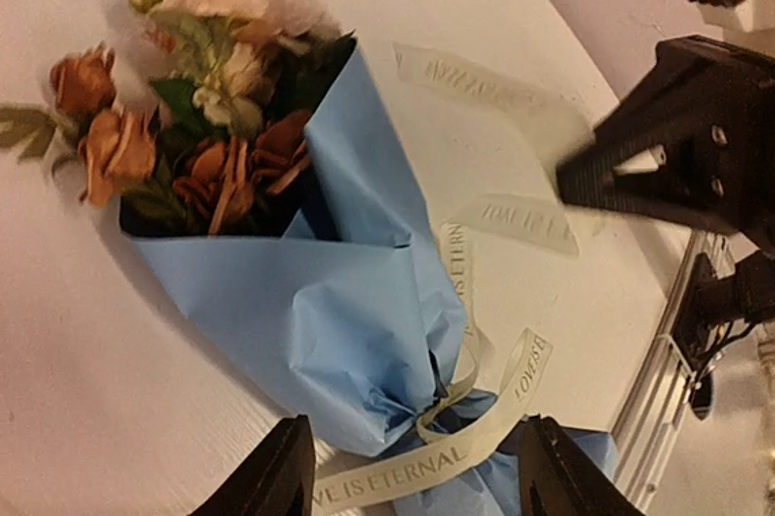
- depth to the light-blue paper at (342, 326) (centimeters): 19
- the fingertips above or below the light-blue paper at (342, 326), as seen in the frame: below
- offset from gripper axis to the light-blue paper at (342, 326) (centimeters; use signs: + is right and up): [-4, -4]
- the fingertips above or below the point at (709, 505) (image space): above
